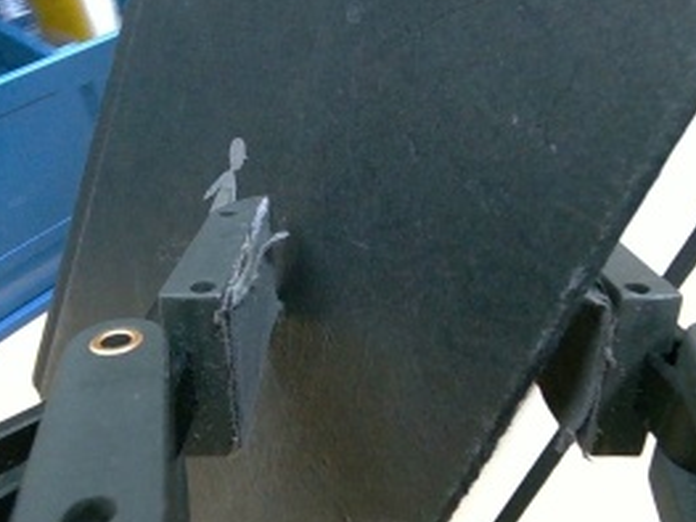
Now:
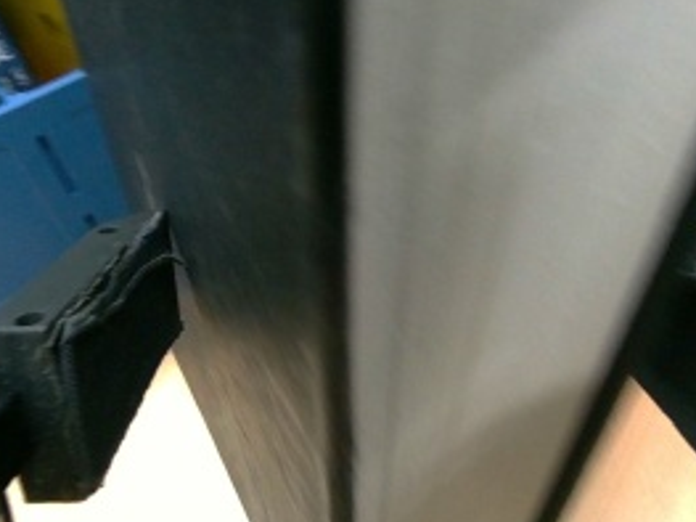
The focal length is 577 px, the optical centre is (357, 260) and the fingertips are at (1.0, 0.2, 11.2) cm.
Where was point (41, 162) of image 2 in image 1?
[85, 108]
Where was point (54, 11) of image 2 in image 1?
out of view
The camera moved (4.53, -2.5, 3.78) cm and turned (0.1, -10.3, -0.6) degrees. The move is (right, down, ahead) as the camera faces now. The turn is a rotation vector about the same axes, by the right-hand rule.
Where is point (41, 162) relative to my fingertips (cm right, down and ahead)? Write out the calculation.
Same point in image 1: (85, 108)
Lens distortion: small
With the camera's turn undone = (85, 108) rotated by (-0.1, 10.3, 0.6) degrees = (205, 117)
Shift in x = 205 - 41 = 164 px
Pixels from centre = 205 - 357 = -152 px
Depth = (focal length * move right - pixels from centre * move ahead) / shift = (577 * 4.53 - (-152) * 3.78) / 164 = (2613.81 - (-574.56)) / 164 = 3188.37 / 164 = 19.4 cm
Right of the camera = (x - centre x) * depth / focal length = (41 - 357) * 19.4 / 577 = -10.6 cm
Down from the camera = (y - centre y) * depth / focal length = (162 - 260) * 19.4 / 577 = -3.3 cm
Offset = (right, down, depth) - fingertips = (-10.6, -3.3, 19.4) - (1.0, 0.2, 11.2) = (-11.6, -3.5, 8.2) cm
Between the fingers? no
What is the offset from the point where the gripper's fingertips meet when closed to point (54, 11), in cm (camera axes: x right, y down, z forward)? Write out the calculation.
Same point in image 1: out of view, so can't triangulate
Depth: about 27.9 cm
Right of the camera: about -14.8 cm
Down from the camera: about -12.2 cm
Offset = (right, down, depth) - fingertips = (-14.8, -12.2, 27.9) - (1.0, 0.2, 11.2) = (-15.8, -12.4, 16.7) cm
Between the fingers? no
